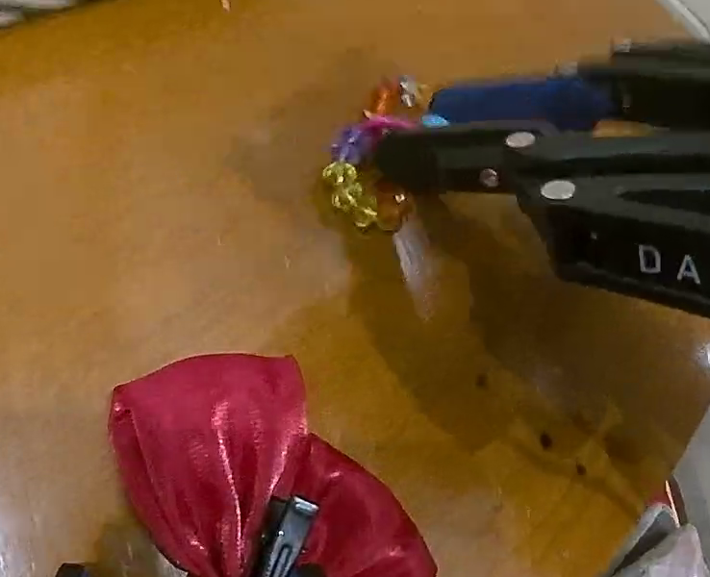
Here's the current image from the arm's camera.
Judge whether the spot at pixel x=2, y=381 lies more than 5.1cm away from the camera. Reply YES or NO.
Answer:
YES.
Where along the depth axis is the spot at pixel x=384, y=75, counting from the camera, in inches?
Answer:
8.5
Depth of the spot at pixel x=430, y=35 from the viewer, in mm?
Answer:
242
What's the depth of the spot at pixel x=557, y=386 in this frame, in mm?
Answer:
181
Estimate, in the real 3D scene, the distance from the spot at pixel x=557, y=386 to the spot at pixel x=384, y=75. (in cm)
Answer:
12.5
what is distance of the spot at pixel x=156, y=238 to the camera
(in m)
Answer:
0.150
